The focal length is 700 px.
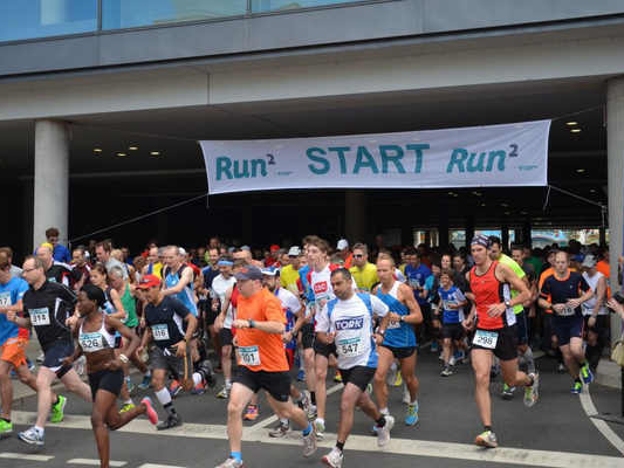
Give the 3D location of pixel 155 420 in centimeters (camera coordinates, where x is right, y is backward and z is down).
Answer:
(-163, -721, 194)

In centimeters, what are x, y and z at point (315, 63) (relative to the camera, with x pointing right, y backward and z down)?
(7, -1301, -318)

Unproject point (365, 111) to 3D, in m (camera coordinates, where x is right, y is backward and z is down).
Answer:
(1.20, -15.56, -2.73)

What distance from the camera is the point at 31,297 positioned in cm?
755

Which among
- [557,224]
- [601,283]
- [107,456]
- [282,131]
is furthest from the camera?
[557,224]

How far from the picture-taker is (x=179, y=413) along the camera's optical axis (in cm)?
846

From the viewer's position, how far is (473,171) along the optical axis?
12.4 m

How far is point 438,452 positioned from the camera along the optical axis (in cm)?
663

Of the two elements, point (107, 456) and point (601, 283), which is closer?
point (107, 456)

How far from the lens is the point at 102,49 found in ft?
44.4

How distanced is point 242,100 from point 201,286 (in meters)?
3.81

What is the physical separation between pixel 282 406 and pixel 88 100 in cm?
1045

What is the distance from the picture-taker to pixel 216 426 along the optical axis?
7768 millimetres

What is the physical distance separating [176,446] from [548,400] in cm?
494

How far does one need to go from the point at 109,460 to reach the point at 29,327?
6.85 ft

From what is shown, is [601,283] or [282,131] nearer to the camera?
[601,283]

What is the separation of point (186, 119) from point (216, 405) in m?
8.91

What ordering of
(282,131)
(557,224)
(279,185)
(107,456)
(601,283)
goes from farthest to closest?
(557,224) > (282,131) > (279,185) > (601,283) > (107,456)

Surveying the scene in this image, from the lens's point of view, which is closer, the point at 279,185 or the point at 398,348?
the point at 398,348

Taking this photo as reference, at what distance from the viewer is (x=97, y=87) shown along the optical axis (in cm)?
1453

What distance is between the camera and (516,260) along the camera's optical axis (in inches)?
476

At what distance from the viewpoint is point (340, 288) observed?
652cm

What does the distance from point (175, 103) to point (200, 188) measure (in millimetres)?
19567
